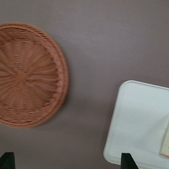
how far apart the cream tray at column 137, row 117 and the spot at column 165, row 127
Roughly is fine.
The distance from the cream tray at column 137, row 117 to the spot at column 165, row 127 is 9 cm.
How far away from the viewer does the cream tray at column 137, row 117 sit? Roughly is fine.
The cream tray at column 137, row 117 appears at a camera distance of 54 cm.
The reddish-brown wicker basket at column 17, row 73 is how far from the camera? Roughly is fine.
The reddish-brown wicker basket at column 17, row 73 lies at roughly 54 cm from the camera.
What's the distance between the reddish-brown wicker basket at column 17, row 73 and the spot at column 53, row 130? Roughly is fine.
The reddish-brown wicker basket at column 17, row 73 and the spot at column 53, row 130 sit about 21 cm from each other.
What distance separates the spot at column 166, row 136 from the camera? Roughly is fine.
The depth of the spot at column 166, row 136 is 54 cm.
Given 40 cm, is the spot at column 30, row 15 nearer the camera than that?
No.
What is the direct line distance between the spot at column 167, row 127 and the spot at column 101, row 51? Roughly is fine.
The spot at column 167, row 127 and the spot at column 101, row 51 are 30 cm apart.
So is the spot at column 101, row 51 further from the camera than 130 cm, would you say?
No.
